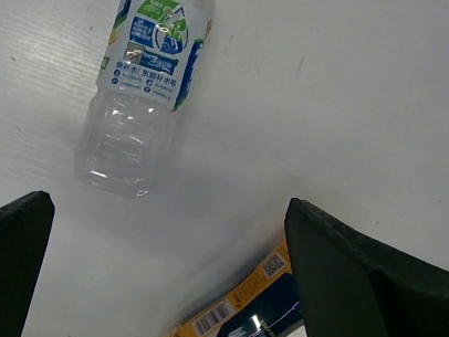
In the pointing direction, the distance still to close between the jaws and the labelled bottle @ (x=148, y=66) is 144 millimeters.
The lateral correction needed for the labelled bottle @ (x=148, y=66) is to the left.
